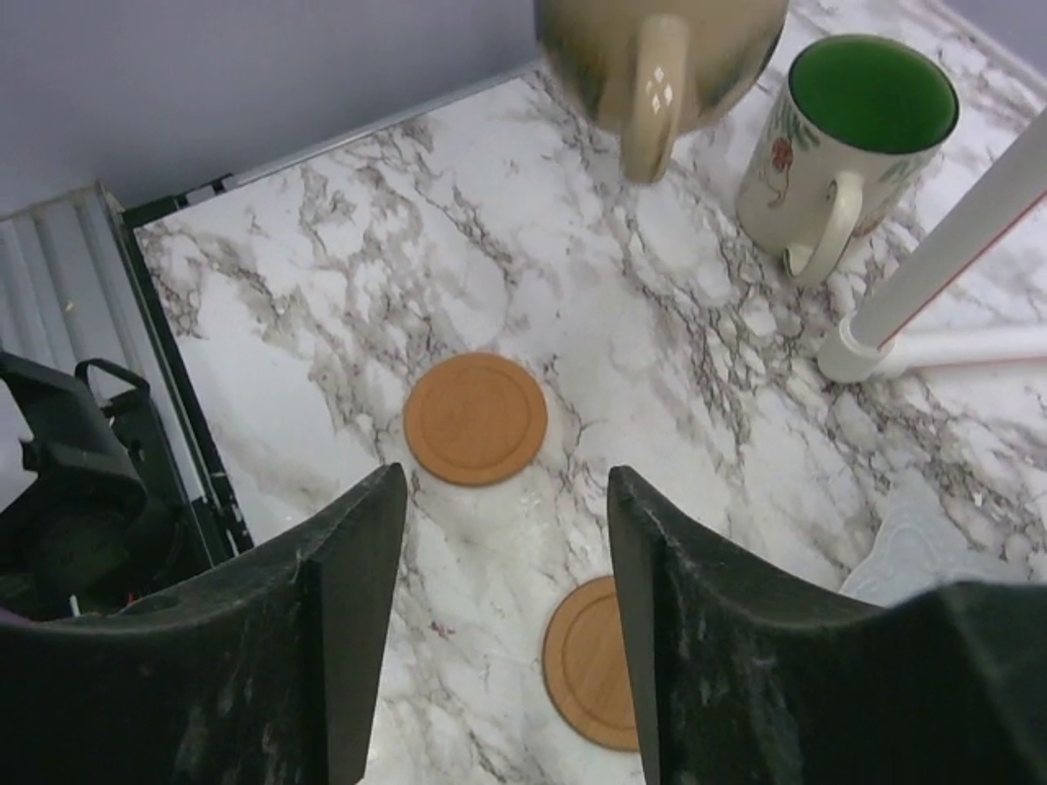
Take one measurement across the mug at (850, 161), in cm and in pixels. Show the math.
Real size ≈ 9.7 cm
Endpoints: (775, 104), (898, 198)
Apparent size = sqrt((898 - 775)^2 + (198 - 104)^2) = 155 px
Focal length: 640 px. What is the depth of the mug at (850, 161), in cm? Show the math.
Distance = focal length * real size / apparent size = 640 * 9.7 / 155 = 40.1 cm
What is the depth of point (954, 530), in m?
0.384
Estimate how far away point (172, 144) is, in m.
0.491
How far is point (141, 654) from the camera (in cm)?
5.1
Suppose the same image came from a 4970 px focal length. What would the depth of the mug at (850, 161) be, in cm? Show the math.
Distance = focal length * real size / apparent size = 4970 * 9.7 / 155 = 311.0 cm
